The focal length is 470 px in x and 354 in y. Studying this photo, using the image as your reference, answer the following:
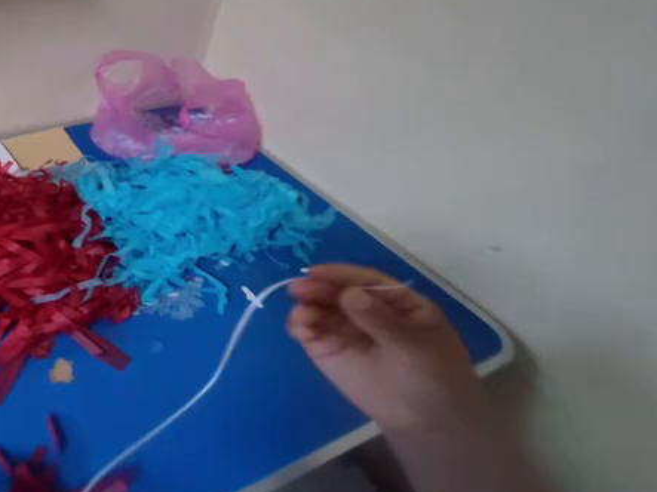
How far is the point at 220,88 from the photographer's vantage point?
607 millimetres

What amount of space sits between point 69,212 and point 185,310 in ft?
0.629

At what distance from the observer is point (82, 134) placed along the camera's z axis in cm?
59.1

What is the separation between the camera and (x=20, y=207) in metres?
0.435

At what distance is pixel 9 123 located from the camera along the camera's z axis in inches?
21.78

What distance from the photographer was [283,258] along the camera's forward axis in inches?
22.97

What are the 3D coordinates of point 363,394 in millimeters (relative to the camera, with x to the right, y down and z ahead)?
(13, 108, 329)

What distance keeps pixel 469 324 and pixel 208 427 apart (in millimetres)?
302

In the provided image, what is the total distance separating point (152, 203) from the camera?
49.2 centimetres

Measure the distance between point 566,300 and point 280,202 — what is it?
0.327 metres

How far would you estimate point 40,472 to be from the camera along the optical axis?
1.131ft

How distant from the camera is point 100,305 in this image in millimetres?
445

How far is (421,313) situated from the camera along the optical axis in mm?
326

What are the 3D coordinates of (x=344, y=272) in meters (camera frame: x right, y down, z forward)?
(0.007, 0.019, 0.303)

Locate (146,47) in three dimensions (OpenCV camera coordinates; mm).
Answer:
(-222, -364, 581)
